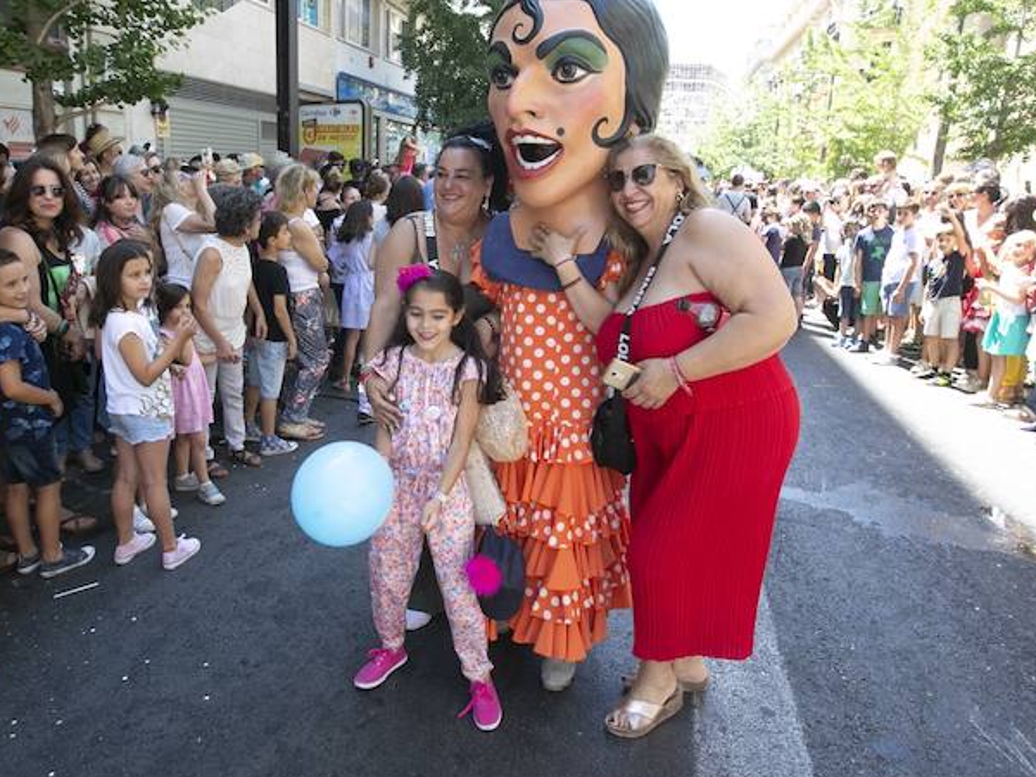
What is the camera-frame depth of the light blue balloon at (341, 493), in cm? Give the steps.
Edges: (341, 441), (341, 548)
True size parallel to the image plane ≈ 30.2 cm
Size in pixels = 548 − 441 = 107 px
Focal length ≈ 740 px
Distance = focal length × true size ÷ size in pixels = 740 × 30.2 ÷ 107 = 208.9 cm
